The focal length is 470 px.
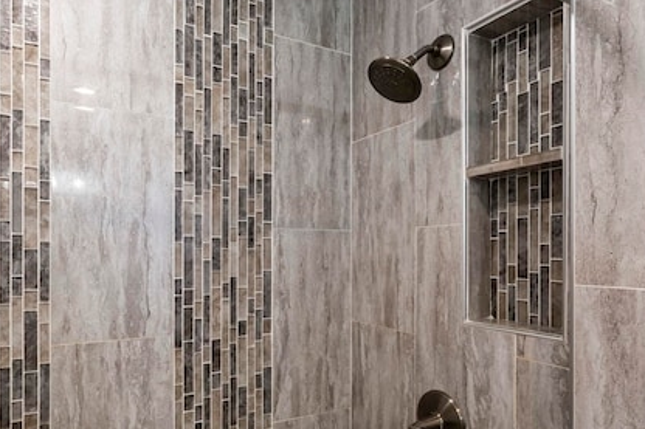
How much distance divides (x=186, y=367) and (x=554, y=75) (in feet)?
3.34

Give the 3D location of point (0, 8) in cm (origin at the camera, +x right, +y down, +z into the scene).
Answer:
(-67, -43, 98)

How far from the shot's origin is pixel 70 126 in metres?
1.04

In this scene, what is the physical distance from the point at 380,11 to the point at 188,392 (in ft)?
3.73

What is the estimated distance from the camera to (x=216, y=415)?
45.6 inches

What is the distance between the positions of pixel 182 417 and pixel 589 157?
101 cm

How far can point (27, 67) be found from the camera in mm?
1002

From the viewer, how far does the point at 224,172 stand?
48.3 inches

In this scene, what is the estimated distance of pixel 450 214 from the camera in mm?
1091

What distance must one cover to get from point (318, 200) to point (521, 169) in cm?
58

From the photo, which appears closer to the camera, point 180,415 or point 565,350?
point 565,350

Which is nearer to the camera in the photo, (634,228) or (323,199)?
(634,228)

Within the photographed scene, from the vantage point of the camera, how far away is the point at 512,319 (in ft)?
3.33

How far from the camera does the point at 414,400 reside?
1161 mm

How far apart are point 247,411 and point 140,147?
28.6 inches

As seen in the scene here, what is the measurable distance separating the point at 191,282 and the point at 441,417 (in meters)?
0.67

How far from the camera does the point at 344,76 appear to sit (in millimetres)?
1469

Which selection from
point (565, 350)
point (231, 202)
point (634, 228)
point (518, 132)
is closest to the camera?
point (634, 228)

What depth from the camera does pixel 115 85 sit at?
1.10 m

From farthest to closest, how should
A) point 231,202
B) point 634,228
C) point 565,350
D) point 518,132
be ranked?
point 231,202
point 518,132
point 565,350
point 634,228

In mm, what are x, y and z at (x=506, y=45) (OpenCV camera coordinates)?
(383, -351, 1065)

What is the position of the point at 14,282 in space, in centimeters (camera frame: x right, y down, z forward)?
(-65, 14, 95)

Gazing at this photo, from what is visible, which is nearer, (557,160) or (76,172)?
(557,160)
